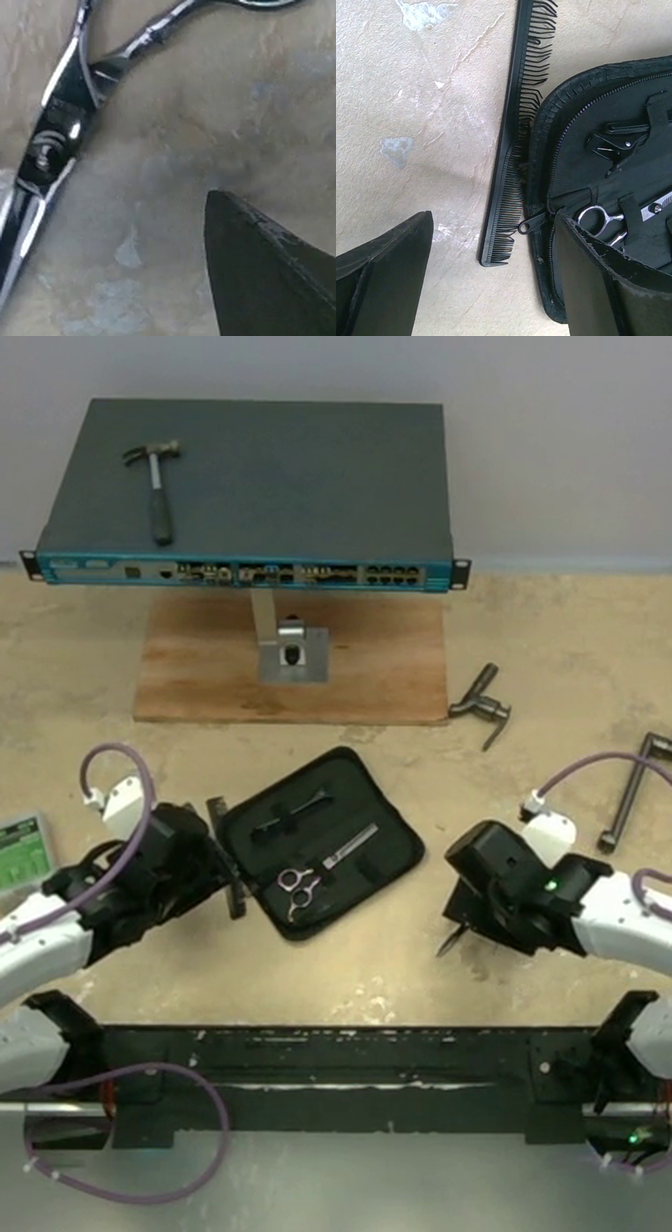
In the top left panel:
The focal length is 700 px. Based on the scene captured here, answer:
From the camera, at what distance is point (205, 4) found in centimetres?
13.7

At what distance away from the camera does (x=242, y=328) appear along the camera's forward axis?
12.3 cm

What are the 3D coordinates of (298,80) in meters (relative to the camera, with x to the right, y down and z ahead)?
(0.026, -0.018, 0.145)

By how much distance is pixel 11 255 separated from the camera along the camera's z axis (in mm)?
169

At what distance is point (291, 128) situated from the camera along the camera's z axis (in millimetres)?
150

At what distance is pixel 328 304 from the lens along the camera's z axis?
0.090m

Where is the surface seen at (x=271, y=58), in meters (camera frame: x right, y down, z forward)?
(0.021, -0.023, 0.144)

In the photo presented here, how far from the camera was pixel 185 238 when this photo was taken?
0.541 ft

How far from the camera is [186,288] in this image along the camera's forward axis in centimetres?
17.1

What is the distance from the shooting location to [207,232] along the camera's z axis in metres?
0.161

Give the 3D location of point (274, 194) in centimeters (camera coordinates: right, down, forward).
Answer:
(2.3, 0.5, 15.8)

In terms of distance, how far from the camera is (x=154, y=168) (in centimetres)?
15.7
